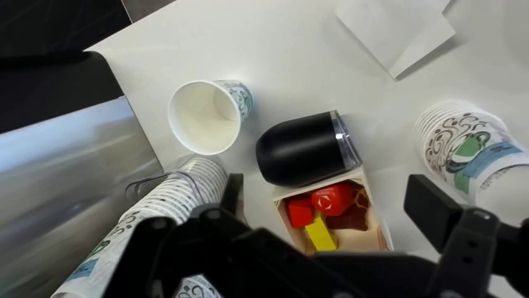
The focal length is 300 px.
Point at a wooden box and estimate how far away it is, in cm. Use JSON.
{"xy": [343, 177], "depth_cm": 39.0}
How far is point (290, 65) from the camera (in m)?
0.417
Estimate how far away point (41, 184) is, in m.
0.347
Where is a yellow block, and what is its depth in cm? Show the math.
Position in the image: (320, 235)
Endpoints: (311, 239), (328, 229)
Apparent span = sqrt((328 - 311)**2 + (239 - 229)**2) = 20 px
Real span ~ 3.1 cm
Distance = focal length * real span / apparent span = 300 * 3.1 / 20 = 46.5 cm
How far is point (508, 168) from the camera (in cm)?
24.2
